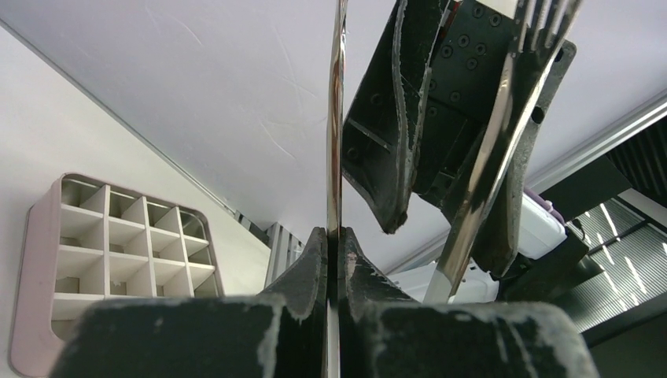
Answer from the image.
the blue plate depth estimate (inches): not in the image
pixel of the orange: not visible
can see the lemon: N
